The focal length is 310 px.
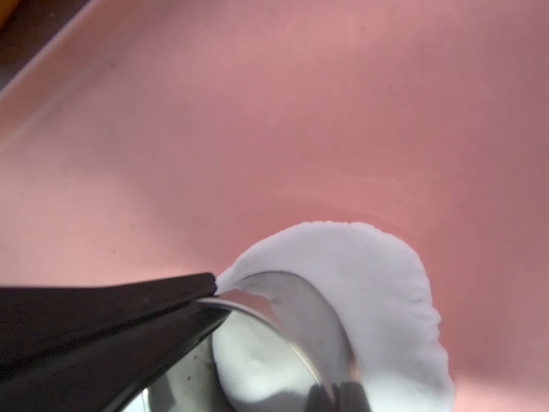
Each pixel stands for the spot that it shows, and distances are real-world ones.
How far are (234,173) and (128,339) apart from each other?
0.247 feet

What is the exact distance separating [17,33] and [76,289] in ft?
0.549

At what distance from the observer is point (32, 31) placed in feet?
0.586

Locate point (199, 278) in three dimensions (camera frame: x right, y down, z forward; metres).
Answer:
(-0.026, 0.024, 0.112)

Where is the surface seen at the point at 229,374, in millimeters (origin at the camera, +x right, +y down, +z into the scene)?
(-19, 67, 130)

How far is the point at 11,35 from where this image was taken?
0.609ft

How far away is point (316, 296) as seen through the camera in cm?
12.2

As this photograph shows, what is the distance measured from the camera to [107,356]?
0.247 ft

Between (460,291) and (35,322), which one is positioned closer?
(35,322)

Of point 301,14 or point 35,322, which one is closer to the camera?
point 35,322

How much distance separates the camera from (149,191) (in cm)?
16.2

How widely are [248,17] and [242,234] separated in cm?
8.2

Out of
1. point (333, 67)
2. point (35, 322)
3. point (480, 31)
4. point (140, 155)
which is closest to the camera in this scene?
point (35, 322)

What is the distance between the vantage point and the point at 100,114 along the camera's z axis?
170mm

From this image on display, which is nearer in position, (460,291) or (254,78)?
(460,291)

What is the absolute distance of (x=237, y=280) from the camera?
0.130m

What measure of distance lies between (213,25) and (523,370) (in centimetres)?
17.4

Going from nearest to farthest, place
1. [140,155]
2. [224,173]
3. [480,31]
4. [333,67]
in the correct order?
1. [480,31]
2. [333,67]
3. [224,173]
4. [140,155]

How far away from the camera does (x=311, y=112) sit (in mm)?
120

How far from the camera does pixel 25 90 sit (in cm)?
18.6

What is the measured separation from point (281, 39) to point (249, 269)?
0.285ft

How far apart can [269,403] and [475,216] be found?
106 mm

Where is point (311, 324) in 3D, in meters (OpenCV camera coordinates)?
(0.014, 0.040, 0.108)
